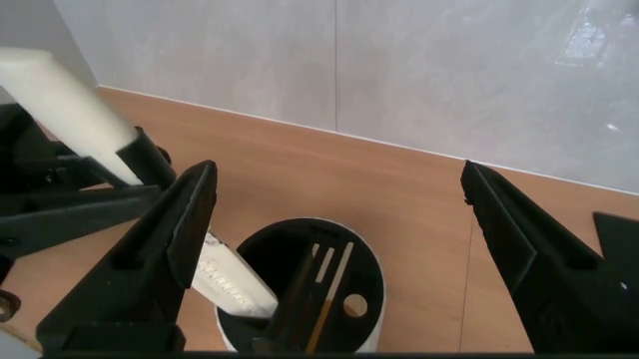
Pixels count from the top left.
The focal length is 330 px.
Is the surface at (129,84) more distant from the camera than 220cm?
no
